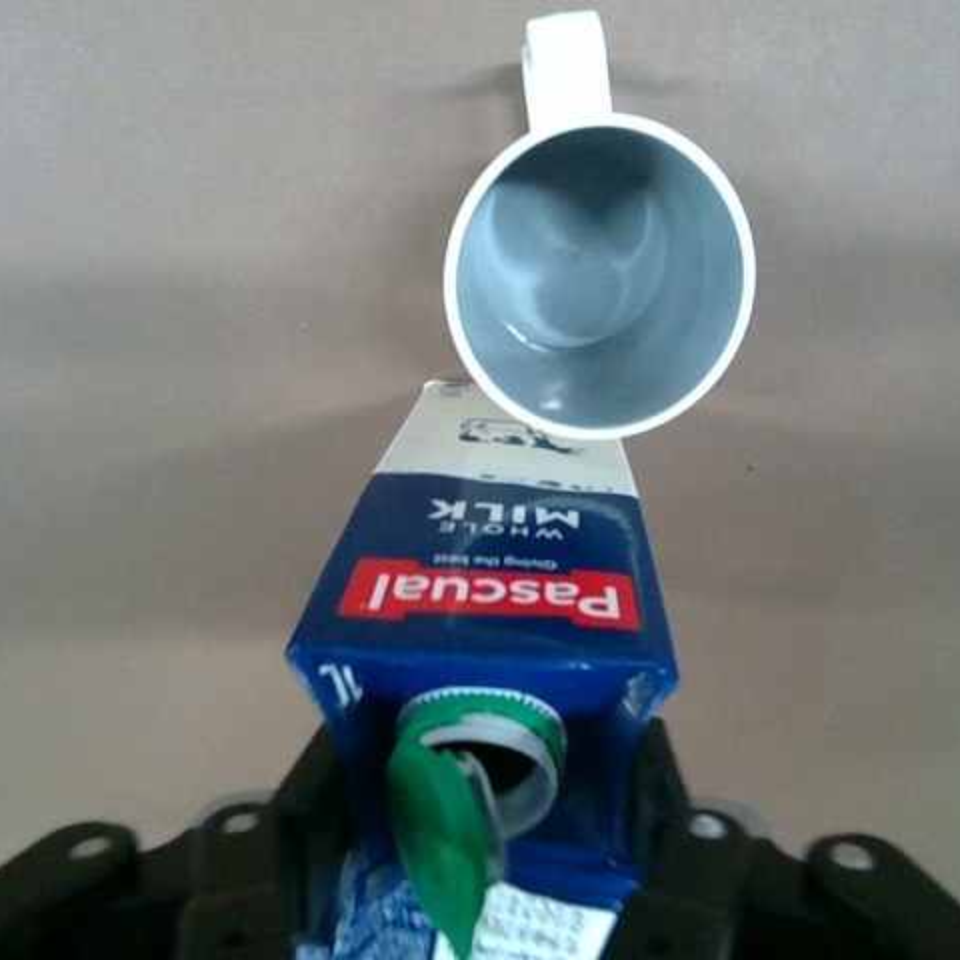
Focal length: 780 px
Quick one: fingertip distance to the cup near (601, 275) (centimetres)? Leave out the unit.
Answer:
18.1
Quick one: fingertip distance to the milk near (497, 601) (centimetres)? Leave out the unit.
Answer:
4.6
